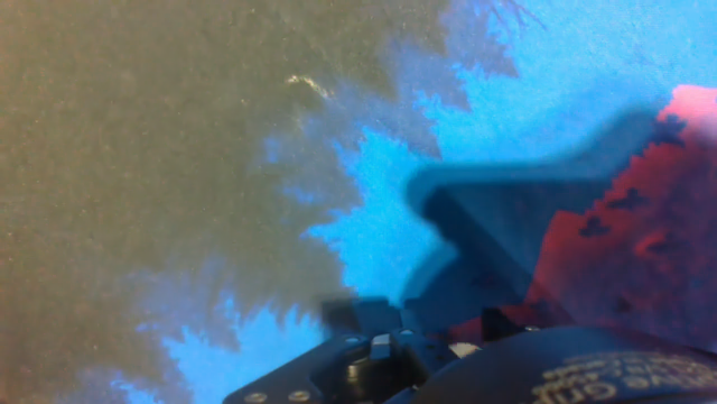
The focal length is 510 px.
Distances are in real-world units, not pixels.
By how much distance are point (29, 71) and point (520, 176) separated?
223 millimetres

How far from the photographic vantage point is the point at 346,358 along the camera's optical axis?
5.07 inches

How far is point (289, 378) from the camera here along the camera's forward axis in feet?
0.370

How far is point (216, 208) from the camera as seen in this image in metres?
0.232

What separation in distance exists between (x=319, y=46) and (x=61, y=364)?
19.2 cm

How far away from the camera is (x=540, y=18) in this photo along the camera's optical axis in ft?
0.728

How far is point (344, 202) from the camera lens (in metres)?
0.232

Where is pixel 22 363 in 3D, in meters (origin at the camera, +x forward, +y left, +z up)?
(0.241, 0.163, -0.076)

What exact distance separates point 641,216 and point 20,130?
283 millimetres

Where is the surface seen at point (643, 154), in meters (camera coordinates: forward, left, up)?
(0.230, -0.126, 0.022)

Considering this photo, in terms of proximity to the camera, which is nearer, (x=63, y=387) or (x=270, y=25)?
(x=270, y=25)

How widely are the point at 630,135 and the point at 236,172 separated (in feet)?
0.584

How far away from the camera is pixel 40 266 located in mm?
235

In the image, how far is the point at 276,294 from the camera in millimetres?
238

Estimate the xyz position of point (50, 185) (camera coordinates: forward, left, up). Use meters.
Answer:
(0.230, 0.142, 0.008)

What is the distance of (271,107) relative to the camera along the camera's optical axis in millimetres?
226

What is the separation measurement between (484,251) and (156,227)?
0.152m

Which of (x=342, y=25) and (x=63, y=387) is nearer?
(x=342, y=25)

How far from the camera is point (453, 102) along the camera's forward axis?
227 millimetres

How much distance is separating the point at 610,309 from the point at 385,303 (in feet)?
0.345
